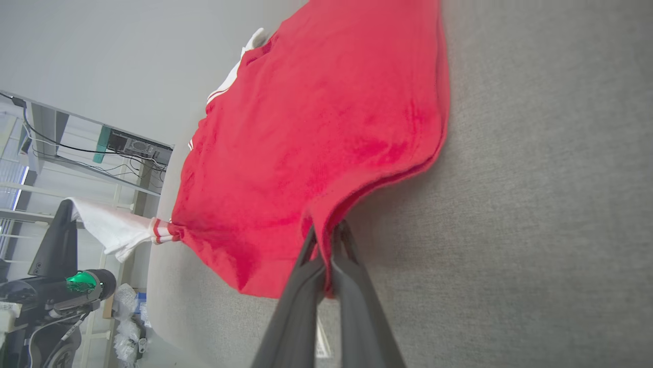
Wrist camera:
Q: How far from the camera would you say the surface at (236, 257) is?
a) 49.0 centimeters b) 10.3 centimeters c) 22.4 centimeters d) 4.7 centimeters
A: c
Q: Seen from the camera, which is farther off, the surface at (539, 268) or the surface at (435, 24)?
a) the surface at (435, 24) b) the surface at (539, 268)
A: a
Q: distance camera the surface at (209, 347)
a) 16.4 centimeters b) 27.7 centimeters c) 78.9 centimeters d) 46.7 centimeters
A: b
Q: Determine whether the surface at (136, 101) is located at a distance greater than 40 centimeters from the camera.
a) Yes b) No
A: a
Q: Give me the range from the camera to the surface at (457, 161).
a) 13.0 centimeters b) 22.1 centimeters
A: a
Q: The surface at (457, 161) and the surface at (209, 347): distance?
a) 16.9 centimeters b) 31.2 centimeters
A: b
